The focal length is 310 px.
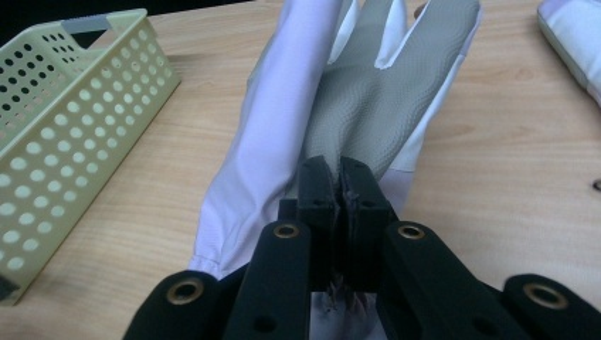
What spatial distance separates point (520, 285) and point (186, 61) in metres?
0.42

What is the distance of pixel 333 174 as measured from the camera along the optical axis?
4.51 inches

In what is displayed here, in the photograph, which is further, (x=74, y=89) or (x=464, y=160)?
(x=74, y=89)

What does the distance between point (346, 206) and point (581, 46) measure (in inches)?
9.31

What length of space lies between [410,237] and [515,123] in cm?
19.5

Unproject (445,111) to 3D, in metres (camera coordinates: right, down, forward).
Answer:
(0.113, -0.046, 0.236)

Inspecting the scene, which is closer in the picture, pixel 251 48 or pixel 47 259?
pixel 47 259

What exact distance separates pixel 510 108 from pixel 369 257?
0.21m

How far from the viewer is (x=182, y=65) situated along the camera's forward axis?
0.39 m

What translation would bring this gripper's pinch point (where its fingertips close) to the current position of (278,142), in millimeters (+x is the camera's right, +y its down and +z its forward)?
(-17, -19, 1)

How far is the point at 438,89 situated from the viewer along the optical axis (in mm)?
138

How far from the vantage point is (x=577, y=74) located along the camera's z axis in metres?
0.21

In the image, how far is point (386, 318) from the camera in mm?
73

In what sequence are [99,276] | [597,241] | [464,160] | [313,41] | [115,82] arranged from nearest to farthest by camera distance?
[313,41] < [597,241] < [464,160] < [99,276] < [115,82]

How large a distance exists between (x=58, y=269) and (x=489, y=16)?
438 millimetres

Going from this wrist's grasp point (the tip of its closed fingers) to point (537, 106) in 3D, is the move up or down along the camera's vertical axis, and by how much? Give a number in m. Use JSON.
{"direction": "up", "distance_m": 0.054}

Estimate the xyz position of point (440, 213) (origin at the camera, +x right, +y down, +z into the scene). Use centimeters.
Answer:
(8.7, 2.6, 19.0)

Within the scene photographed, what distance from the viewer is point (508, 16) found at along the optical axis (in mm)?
284

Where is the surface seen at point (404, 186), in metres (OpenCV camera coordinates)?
(0.046, 0.007, 0.133)

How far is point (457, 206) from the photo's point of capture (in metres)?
0.19

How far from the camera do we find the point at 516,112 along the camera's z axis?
0.717 feet

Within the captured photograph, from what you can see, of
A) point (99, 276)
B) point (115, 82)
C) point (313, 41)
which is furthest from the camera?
point (115, 82)

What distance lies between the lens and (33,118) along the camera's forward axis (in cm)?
39.0

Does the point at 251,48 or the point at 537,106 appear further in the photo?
the point at 251,48

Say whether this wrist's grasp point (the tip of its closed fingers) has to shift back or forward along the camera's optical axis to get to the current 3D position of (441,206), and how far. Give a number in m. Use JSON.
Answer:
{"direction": "forward", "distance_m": 0.080}

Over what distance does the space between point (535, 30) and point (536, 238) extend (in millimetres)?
198

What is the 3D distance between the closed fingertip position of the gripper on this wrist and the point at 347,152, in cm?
2.3
